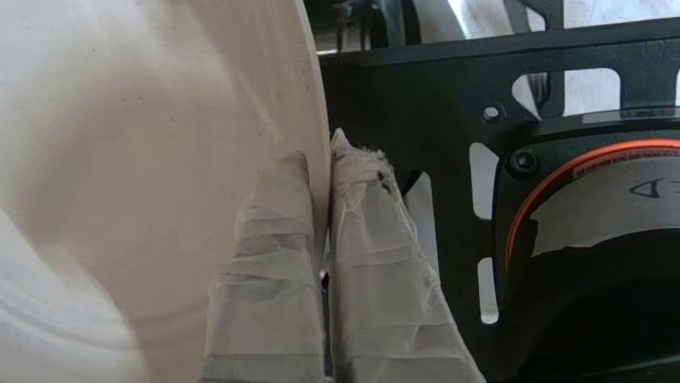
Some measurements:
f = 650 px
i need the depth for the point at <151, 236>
roughly 20.4 cm
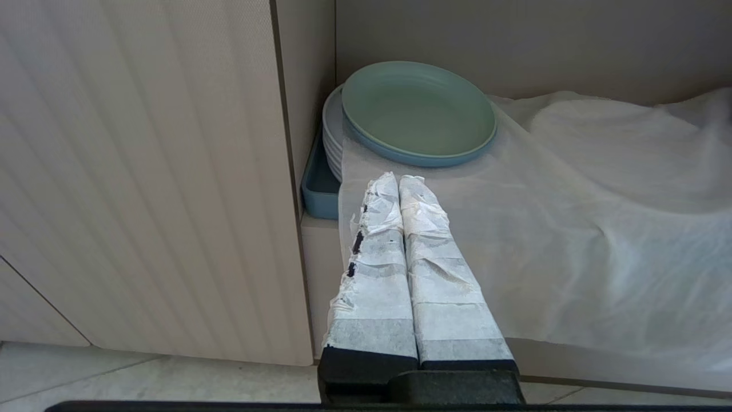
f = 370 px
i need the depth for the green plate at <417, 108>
roughly 47.9 cm
